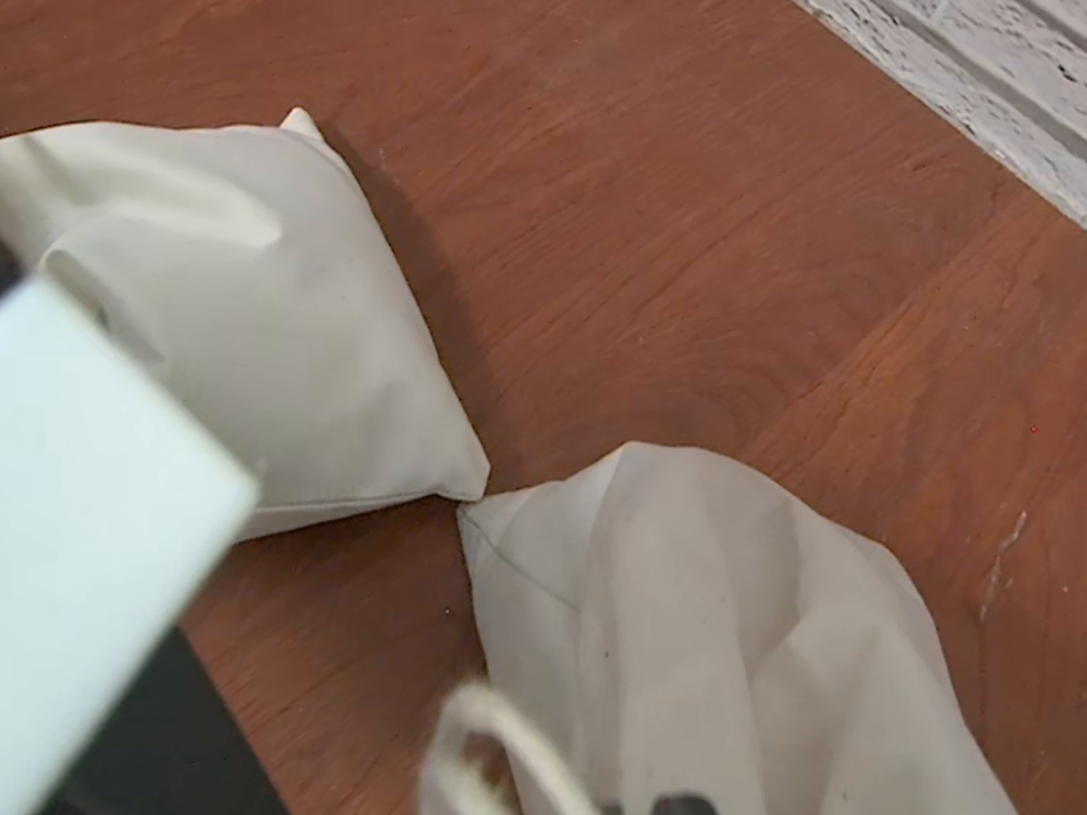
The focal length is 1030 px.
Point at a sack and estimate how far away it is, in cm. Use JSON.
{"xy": [212, 241], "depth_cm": 36.1}
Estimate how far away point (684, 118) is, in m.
0.538
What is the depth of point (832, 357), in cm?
45.6
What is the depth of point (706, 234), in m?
0.489
